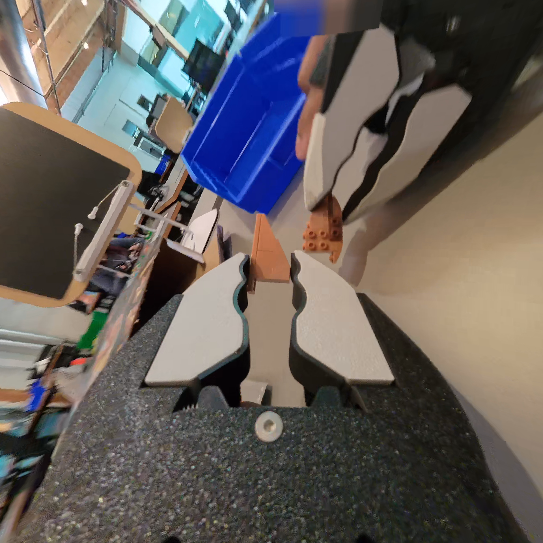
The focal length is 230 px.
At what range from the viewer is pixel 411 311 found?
0.136m

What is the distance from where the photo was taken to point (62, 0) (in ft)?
12.732

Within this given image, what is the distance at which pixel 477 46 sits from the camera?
4.25 inches

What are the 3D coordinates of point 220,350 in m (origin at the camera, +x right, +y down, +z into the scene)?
(-0.016, 0.025, 0.071)

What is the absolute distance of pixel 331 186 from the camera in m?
0.143

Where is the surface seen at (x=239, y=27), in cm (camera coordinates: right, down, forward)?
(-57.9, -445.2, 414.8)

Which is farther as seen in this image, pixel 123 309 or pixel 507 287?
pixel 123 309

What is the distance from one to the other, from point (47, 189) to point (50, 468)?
0.550m

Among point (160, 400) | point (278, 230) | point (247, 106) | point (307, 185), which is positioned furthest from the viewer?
point (247, 106)

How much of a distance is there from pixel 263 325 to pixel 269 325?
0.010m

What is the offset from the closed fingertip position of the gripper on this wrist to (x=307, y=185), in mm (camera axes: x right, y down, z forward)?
(25, -47, 5)

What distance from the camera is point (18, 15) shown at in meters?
2.352

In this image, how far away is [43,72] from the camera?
4.245 m

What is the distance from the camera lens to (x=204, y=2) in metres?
4.980

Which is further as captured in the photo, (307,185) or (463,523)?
(307,185)

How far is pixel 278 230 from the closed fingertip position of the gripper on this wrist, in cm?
13.9

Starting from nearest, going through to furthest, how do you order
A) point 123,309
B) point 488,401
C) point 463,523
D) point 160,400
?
point 463,523, point 160,400, point 488,401, point 123,309

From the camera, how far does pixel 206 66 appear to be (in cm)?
259.5

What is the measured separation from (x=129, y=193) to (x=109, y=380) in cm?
51.5

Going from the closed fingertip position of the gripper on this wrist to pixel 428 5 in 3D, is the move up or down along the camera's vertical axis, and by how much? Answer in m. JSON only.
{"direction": "up", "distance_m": 0.108}

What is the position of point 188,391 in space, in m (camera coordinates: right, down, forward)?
(-0.023, 0.033, 0.062)

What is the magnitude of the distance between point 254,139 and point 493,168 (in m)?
0.433

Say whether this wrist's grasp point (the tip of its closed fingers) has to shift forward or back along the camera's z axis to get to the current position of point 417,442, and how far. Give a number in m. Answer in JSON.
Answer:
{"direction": "back", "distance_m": 0.094}

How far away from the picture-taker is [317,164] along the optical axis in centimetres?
13.8

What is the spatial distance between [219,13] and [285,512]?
7636 mm

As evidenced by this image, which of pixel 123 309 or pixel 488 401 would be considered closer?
pixel 488 401
